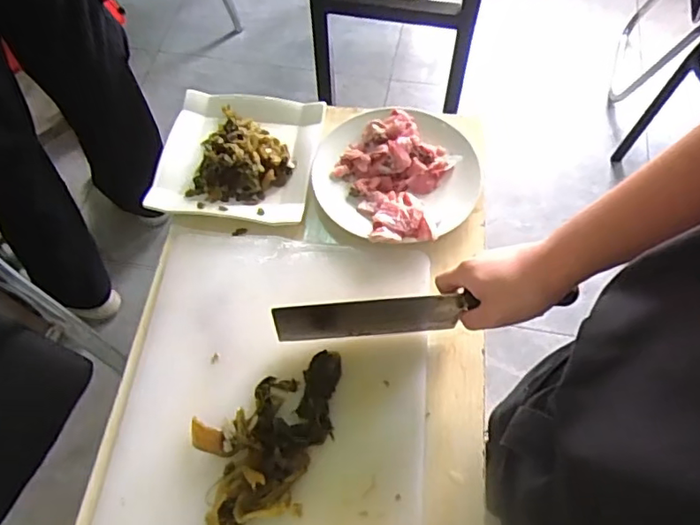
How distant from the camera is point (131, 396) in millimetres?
622

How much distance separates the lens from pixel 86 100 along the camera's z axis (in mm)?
1199

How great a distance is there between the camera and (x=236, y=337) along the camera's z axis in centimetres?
64.9

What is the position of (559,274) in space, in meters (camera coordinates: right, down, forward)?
(0.176, 0.010, 0.487)

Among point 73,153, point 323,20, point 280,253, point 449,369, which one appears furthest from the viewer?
point 73,153

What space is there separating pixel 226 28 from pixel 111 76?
0.999m

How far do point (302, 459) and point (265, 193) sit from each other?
33.9cm

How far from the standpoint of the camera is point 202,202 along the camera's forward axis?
0.729 m

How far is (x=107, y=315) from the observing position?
146.4cm

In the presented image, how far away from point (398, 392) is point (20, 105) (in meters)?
0.886

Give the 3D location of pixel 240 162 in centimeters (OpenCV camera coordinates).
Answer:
(-13.8, -12.7, 73.2)

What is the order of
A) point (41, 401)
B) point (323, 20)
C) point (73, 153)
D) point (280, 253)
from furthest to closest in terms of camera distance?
1. point (73, 153)
2. point (323, 20)
3. point (41, 401)
4. point (280, 253)

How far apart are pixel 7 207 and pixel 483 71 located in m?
1.627

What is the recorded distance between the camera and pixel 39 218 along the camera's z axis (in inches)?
47.29

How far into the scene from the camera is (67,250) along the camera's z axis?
4.224 ft

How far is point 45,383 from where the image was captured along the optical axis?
93.9 centimetres

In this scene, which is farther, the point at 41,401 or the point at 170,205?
the point at 41,401

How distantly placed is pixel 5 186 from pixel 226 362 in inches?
29.81

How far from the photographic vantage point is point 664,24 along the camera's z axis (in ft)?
6.327

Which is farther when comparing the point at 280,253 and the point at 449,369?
the point at 280,253

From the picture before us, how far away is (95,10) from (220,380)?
2.631 ft

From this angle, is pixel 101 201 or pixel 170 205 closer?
pixel 170 205

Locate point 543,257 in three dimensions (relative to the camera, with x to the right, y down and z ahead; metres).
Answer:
(0.165, -0.004, 0.495)
